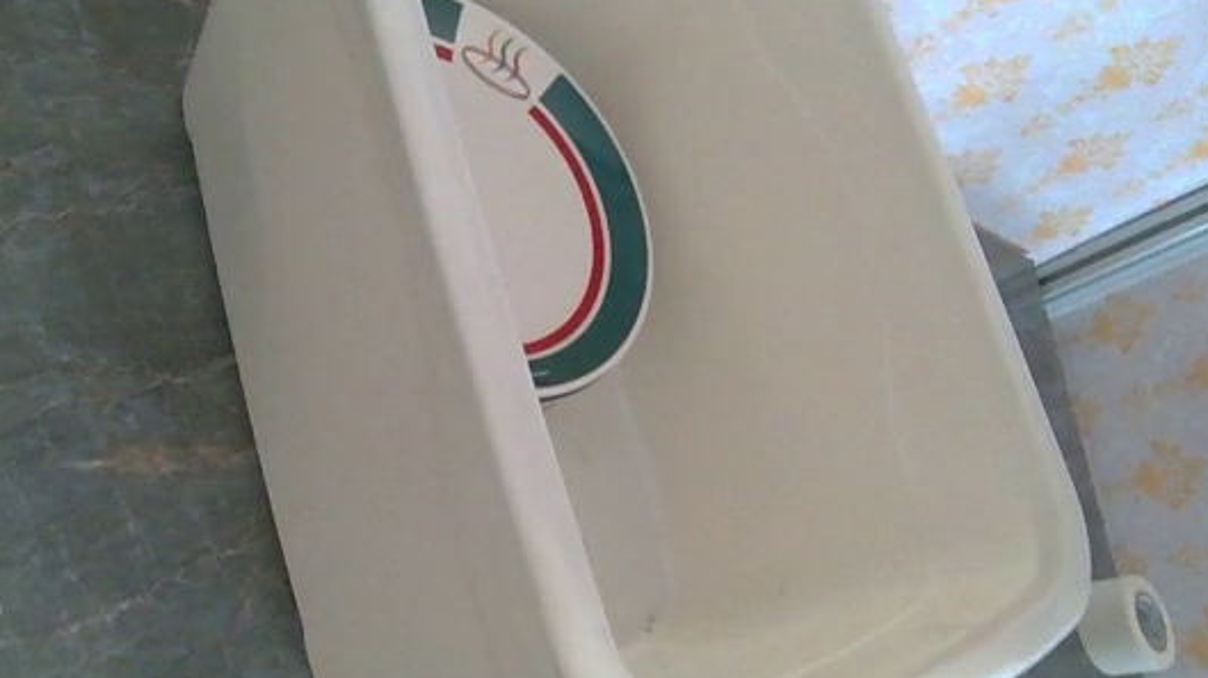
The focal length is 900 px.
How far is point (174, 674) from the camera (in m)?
0.293
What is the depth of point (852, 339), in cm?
34.9
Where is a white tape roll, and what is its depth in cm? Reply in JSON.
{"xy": [1126, 631], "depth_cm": 61.5}
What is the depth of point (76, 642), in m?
0.280
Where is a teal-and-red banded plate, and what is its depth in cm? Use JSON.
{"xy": [549, 165], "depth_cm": 40.4}
